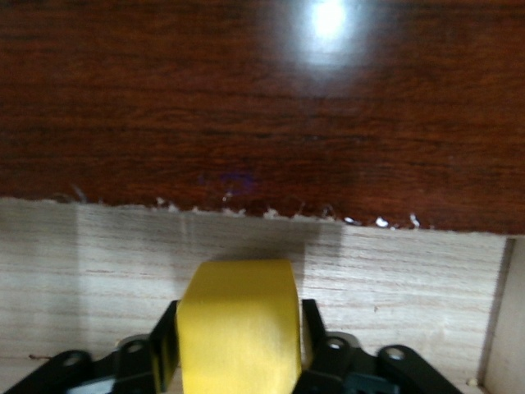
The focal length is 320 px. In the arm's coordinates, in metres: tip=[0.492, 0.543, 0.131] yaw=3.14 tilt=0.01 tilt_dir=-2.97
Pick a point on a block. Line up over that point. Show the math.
Block: pixel (238, 328)
Going straight down, the gripper lands at: (243, 313)
Gap right in the picture ≈ 0.000 m
Gap up in the picture ≈ 0.013 m, after correcting for the viewing angle (in raw pixels, the point is below the landing spot)
Picture right, in the arm's axes = (cos(yaw), sin(yaw)) = (cos(3.14), sin(3.14)) = (-1.000, 0.002)
Picture up, in the arm's axes = (-sin(yaw), cos(yaw)) = (-0.002, -1.000)
Move = gap right * picture right + gap up * picture up = 0.000 * (-1.000, 0.002) + 0.013 * (-0.002, -1.000) = (0.000, -0.013) m
Target = tip + move = (0.492, 0.543) + (0.000, -0.013) = (0.492, 0.530) m
Length of the move = sqrt(0.000^2 + (-0.013)^2) = 0.013 m
Lined up already (within 0.02 m)? 0.013 < 0.02, so yes
